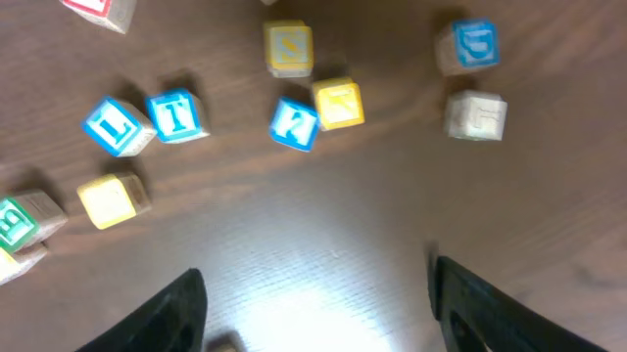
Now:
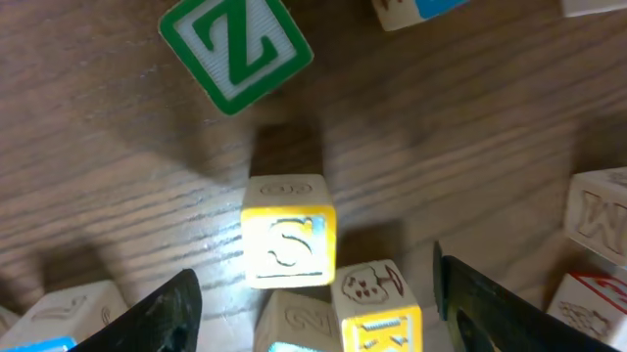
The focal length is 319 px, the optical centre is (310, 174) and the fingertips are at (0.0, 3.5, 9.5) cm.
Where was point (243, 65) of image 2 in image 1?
out of view
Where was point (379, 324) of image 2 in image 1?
[337, 94]
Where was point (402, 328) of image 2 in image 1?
[350, 96]
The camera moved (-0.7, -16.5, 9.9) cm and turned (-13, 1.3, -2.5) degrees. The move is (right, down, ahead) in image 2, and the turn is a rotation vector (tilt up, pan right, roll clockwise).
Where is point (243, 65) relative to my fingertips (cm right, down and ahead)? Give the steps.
Match in image 1: out of view, so can't triangulate
Depth: about 8.4 cm
Right of the camera = (x - centre x) * depth / focal length = (243 - 310) * 8.4 / 319 = -1.8 cm
Down from the camera = (y - centre y) * depth / focal length = (65 - 174) * 8.4 / 319 = -2.9 cm
From the fingertips = (right, down, depth) - fingertips = (-1.8, -2.9, 8.4) - (0.0, 3.5, 9.5) = (-1.8, -6.4, -1.1) cm
Would the fingertips close on that exact spot? no
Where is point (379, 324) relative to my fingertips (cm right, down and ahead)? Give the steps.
Match in image 1: (337, 94)
Lens distortion: small
Without the rotation = (337, 94) rotated by (13, -1.3, 2.5) degrees = (337, 12)
Shift in y = 12 - 324 = -312 px
Pixels from centre = 12 - 174 = -162 px
Depth = (focal length * move down - pixels from centre * move ahead) / shift = (319 * (-16.5) - (-162) * 9.9) / (-312) = (-5263.5 - (-1603.8)) / (-312) = -3659.7 / (-312) = 11.7 cm
Right of the camera = (x - centre x) * depth / focal length = (379 - 310) * 11.7 / 319 = 2.5 cm
Down from the camera = (y - centre y) * depth / focal length = (324 - 174) * 11.7 / 319 = 5.5 cm
From the fingertips = (right, down, depth) - fingertips = (2.5, 5.5, 11.7) - (0.0, 3.5, 9.5) = (2.5, 2.0, 2.2) cm
Would the fingertips close on that exact spot? no
